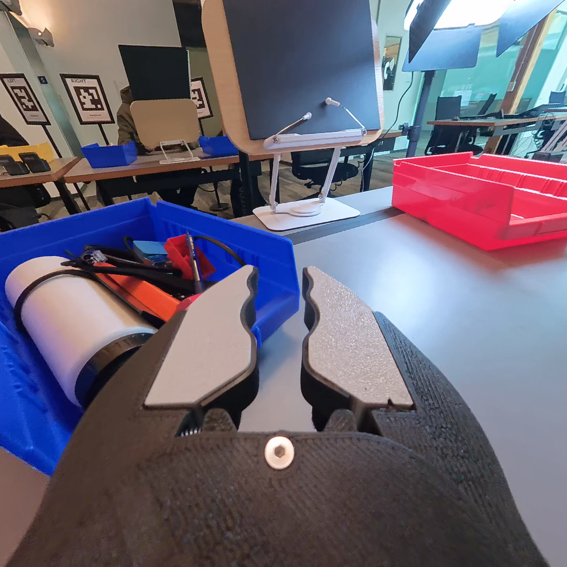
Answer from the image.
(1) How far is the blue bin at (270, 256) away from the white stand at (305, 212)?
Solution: Somewhere around 0.346 metres.
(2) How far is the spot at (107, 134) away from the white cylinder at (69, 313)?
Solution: Somewhere around 5.314 metres.
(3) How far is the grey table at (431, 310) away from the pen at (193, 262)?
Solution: Somewhere around 0.287 metres.
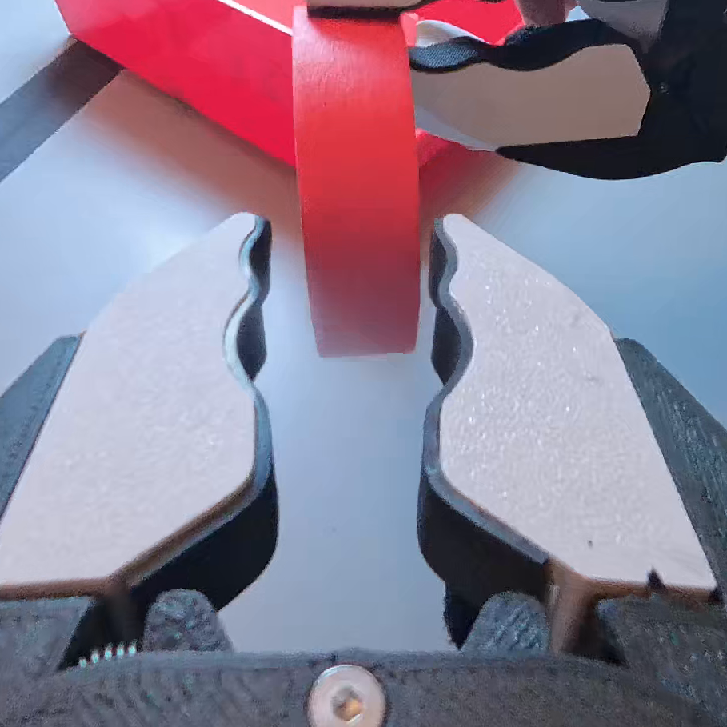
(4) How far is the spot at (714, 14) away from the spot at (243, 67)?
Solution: Somewhere around 0.237 metres.
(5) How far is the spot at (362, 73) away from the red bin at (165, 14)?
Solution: Somewhere around 0.256 metres.
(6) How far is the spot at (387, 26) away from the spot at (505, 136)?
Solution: Somewhere around 0.046 metres.
